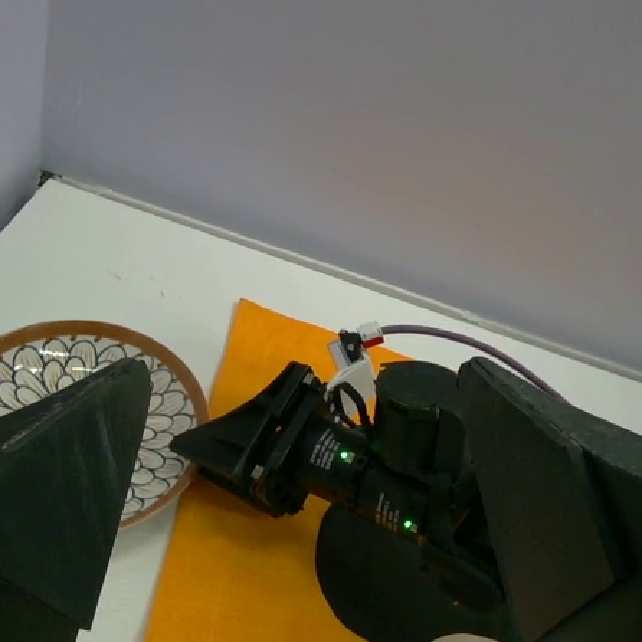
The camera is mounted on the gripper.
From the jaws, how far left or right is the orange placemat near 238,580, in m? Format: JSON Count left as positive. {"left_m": 0.062}
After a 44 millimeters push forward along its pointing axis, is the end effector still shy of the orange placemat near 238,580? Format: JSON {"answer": false}
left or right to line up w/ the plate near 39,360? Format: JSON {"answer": "left"}
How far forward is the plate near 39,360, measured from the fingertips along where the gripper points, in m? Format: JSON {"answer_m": 0.188}
